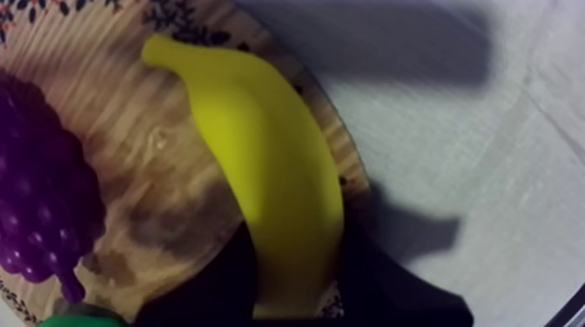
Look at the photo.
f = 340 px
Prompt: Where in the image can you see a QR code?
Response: This image doesn't seem to have a QR code in it.

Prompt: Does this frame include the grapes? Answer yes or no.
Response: yes

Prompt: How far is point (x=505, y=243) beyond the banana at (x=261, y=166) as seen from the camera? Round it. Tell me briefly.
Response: Around 6 centimeters deeper.

